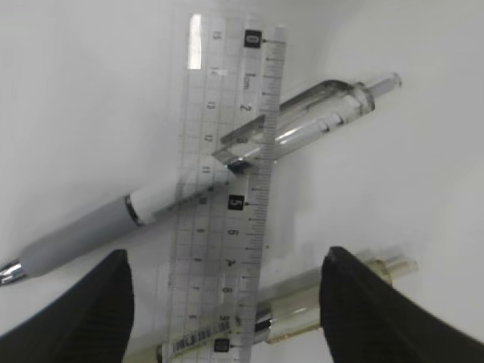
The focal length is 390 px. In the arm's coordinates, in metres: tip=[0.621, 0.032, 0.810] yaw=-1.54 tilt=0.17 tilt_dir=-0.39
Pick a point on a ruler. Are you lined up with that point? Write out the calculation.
Ruler: pixel (227, 184)
Where the gripper would land: (221, 239)
Error right in the picture ≈ 0.002 m
Error up in the picture ≈ 0.021 m
Picture right, in the arm's axes = (cos(yaw), sin(yaw)) = (cos(-1.54), sin(-1.54)) = (0.031, -1.000)
Picture up, in the arm's axes = (-sin(yaw), cos(yaw)) = (1.000, 0.031)
Move = error right × picture right + error up × picture up = 0.002 × (0.031, -1.000) + 0.021 × (1.000, 0.031) = (0.021, -0.001) m
New position = tip + move = (0.621, 0.032) + (0.021, -0.001) = (0.642, 0.031) m
Distance to move = √(0.021² + (-0.001)²) = 0.021 m
Lined up (within 0.02 m)? 0.021 ≥ 0.02, so no
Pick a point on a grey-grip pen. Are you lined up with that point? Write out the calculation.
Grey-grip pen: pixel (155, 204)
Where the gripper would land: (221, 239)
Error right in the picture ≈ -0.022 m
Error up in the picture ≈ 0.015 m
Picture right, in the arm's axes = (cos(yaw), sin(yaw)) = (cos(-1.54), sin(-1.54)) = (0.031, -1.000)
Picture up, in the arm's axes = (-sin(yaw), cos(yaw)) = (1.000, 0.031)
Move = error right × picture right + error up × picture up = -0.022 × (0.031, -1.000) + 0.015 × (1.000, 0.031) = (0.014, 0.022) m
New position = tip + move = (0.621, 0.032) + (0.014, 0.022) = (0.635, 0.054) m
Distance to move = √(0.014² + 0.022²) = 0.026 m
Lined up (within 0.02 m)? 0.026 ≥ 0.02, so no
